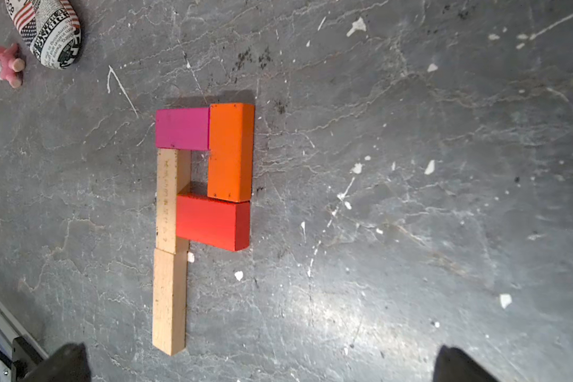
* **the magenta brick near 180,125 z distance from camera (m):** 0.265
* **the orange brick near 229,165 z distance from camera (m):** 0.236
* **the red rectangular wooden brick near 212,221 z distance from camera (m):** 0.246
* **object width the red rectangular wooden brick near 212,221 (m):** 0.030
